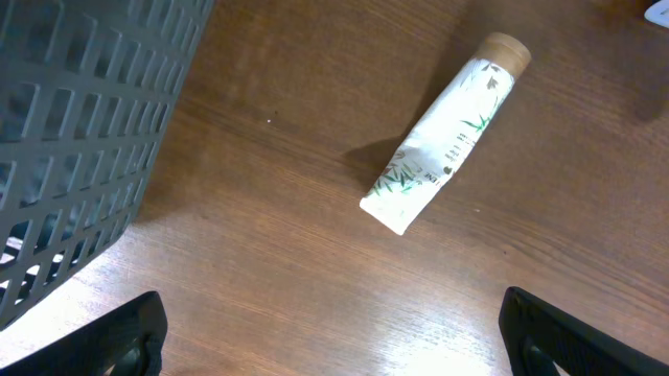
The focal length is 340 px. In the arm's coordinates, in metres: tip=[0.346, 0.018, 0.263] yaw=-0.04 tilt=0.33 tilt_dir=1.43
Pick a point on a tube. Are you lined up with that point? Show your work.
Tube: at (437, 145)
Going straight down, the gripper lands at: (325, 188)
Gap right in the image: about 0.109 m
Gap up in the image: about 0.047 m
Image right, in the arm's axes = (cos(yaw), sin(yaw)) = (cos(-0.04), sin(-0.04)) = (0.999, -0.040)
Image up, in the arm's axes = (-sin(yaw), cos(yaw)) = (0.040, 0.999)
Move = gap right * image right + gap up * image up = 0.109 * (0.999, -0.040) + 0.047 * (0.040, 0.999) = (0.111, 0.043) m
New position = tip + move = (0.346, 0.018) + (0.111, 0.043) = (0.457, 0.061) m
Distance to move = sqrt(0.111^2 + 0.043^2) = 0.119 m
Lined up (within 0.02 m)? 0.119 >= 0.02, so no
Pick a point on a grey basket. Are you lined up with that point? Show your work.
Grey basket: at (96, 55)
Going straight down, the gripper lands at: (325, 188)
Gap right in the image: about -0.124 m
Gap up in the image: about 0.091 m
Image right, in the arm's axes = (cos(yaw), sin(yaw)) = (cos(-0.04), sin(-0.04)) = (0.999, -0.040)
Image up, in the arm's axes = (-sin(yaw), cos(yaw)) = (0.040, 0.999)
Move = gap right * image right + gap up * image up = -0.124 * (0.999, -0.040) + 0.091 * (0.040, 0.999) = (-0.120, 0.096) m
New position = tip + move = (0.346, 0.018) + (-0.120, 0.096) = (0.226, 0.114) m
Distance to move = sqrt((-0.120)^2 + 0.096^2) = 0.154 m
Lined up (within 0.02 m)? 0.154 >= 0.02, so no
